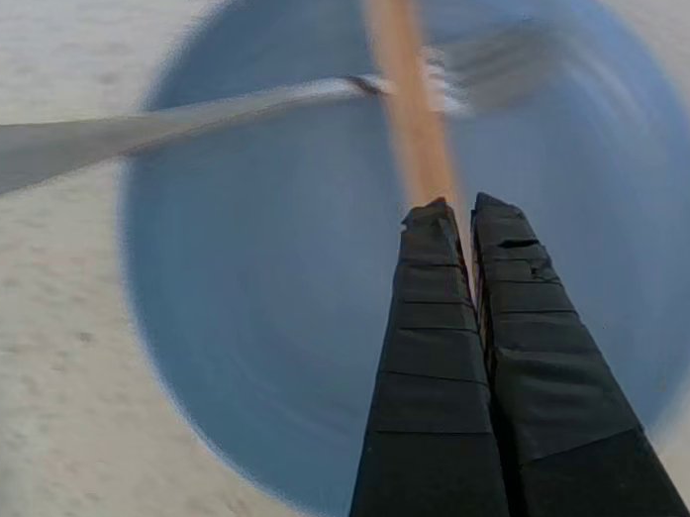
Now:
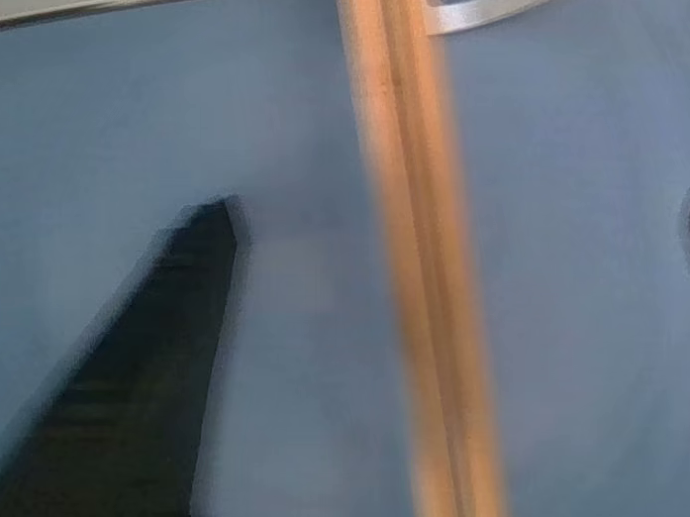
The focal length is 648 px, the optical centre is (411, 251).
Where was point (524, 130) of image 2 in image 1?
[522, 157]
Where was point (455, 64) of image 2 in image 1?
[475, 122]
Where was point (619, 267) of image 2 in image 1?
[596, 240]
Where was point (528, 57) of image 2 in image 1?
[520, 116]
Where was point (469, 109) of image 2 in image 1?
[486, 147]
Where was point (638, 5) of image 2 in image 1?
[589, 80]
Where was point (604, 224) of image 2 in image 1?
[582, 212]
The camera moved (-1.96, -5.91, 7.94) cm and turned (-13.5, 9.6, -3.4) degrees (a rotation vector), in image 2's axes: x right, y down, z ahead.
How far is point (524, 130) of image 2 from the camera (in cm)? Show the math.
Same point in image 1: (522, 157)
Lens distortion: small
Corrected for the turn = (522, 157) rotated by (13.5, -9.6, 3.4) degrees = (426, -1)
Parallax in y = -1 - 130 = -131 px
Pixels from centre = -1 - 251 = -252 px
Depth = (focal length · move down - pixels from centre · move ahead) / parallax = (648 · (-5.91) - (-252) · 7.94) / (-131) = (-3829.68 - (-2000.88)) / (-131) = -1828.8 / (-131) = 14.0 cm
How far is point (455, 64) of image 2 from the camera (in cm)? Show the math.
Same point in image 1: (475, 122)
Lens distortion: small
Corrected for the turn = (475, 122) rotated by (13.5, -9.6, 3.4) degrees = (379, -46)
Parallax in y = -46 - 64 = -110 px
Pixels from centre = -46 - 251 = -297 px
Depth = (focal length · move down - pixels from centre · move ahead) / parallax = (648 · (-5.91) - (-297) · 7.94) / (-110) = (-3829.68 - (-2358.18)) / (-110) = -1471.5 / (-110) = 13.4 cm
